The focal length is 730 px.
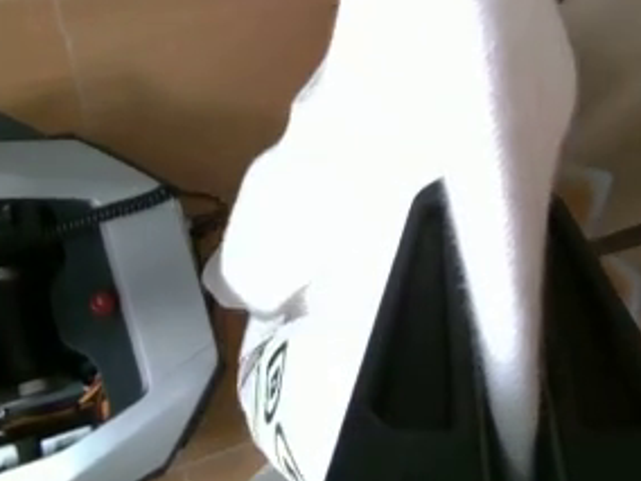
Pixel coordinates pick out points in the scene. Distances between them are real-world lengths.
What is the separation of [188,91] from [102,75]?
138 mm

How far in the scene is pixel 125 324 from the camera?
103.8 cm

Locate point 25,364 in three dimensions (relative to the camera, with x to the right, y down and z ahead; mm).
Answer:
(-391, 167, 1053)

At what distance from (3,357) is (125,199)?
0.265 m

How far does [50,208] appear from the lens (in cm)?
104.4

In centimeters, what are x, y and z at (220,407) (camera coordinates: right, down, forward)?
(-15.7, 26.9, 121.8)

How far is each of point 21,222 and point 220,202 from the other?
0.275 metres

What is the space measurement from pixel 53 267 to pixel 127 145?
272 millimetres

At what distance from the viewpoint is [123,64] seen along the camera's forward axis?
1.265 metres

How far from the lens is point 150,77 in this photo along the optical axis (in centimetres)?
126.4

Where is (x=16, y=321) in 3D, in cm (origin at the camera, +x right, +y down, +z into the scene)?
(-40.7, 11.0, 106.4)

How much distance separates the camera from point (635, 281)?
1197 millimetres

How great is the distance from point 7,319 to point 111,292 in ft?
0.475

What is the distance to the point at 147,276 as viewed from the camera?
102.6 centimetres

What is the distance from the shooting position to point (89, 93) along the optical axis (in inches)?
49.56

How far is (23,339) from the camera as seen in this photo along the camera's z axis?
1060 millimetres

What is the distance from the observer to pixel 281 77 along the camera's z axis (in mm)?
1270
